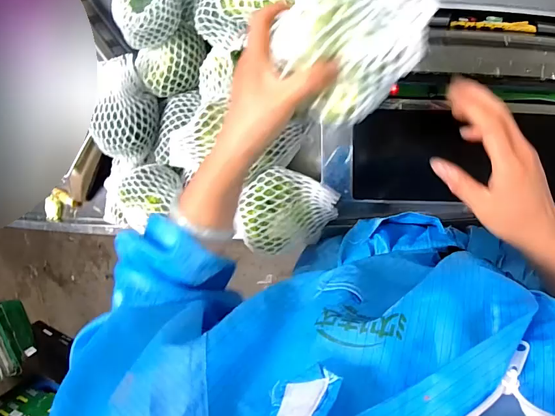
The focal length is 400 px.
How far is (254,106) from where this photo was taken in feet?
1.102

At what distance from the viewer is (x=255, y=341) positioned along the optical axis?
0.810 feet

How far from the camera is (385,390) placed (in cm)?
18.4

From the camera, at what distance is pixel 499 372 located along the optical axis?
16.3cm

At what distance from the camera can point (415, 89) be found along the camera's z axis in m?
0.481

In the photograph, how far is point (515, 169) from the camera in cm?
28.0

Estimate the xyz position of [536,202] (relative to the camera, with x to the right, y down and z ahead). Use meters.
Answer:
(0.214, 0.001, 0.284)

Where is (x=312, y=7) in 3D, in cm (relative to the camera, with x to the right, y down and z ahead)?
(2.2, -15.2, 27.9)

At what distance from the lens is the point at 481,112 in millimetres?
283

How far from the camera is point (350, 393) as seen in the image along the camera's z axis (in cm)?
18.7

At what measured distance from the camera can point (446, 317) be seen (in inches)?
8.12

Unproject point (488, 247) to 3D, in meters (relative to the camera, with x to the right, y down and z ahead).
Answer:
(0.257, 0.055, 0.445)
